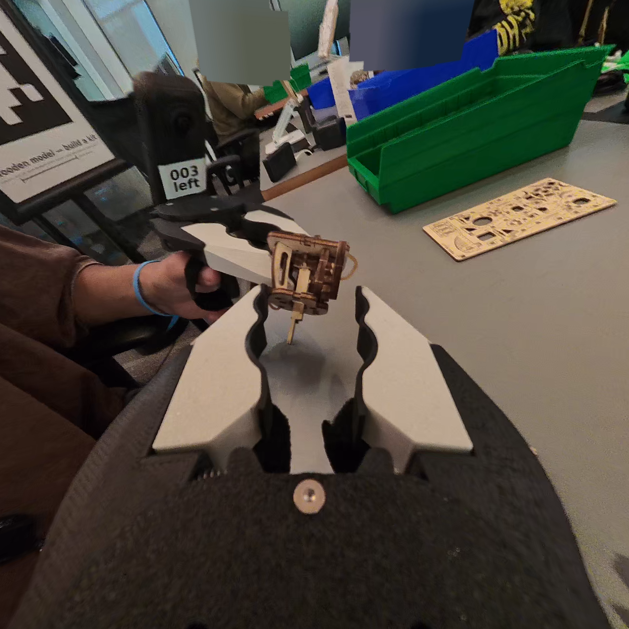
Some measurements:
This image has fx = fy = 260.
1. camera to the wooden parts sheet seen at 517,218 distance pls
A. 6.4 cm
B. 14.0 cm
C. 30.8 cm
C. 30.8 cm
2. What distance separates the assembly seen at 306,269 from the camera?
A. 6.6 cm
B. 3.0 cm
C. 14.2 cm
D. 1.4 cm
C. 14.2 cm
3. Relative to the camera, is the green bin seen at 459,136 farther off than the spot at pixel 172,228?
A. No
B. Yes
B. Yes
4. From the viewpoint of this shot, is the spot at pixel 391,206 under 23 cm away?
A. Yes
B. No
B. No
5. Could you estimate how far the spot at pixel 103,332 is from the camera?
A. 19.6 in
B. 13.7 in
B. 13.7 in
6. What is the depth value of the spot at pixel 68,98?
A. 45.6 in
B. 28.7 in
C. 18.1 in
C. 18.1 in
